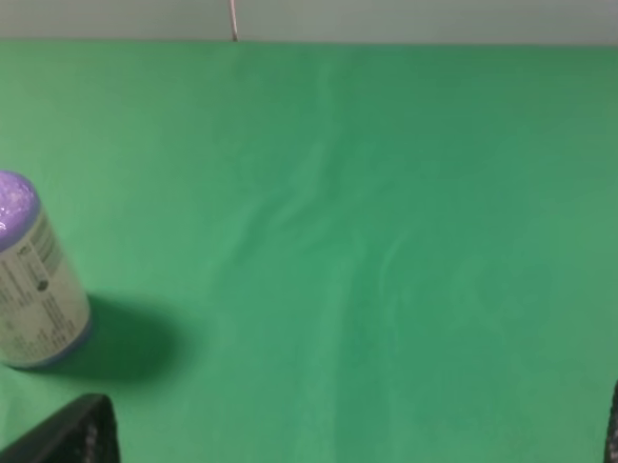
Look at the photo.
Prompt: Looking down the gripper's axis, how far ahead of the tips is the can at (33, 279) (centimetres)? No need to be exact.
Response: 22

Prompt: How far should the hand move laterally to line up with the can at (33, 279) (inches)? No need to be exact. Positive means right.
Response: -7

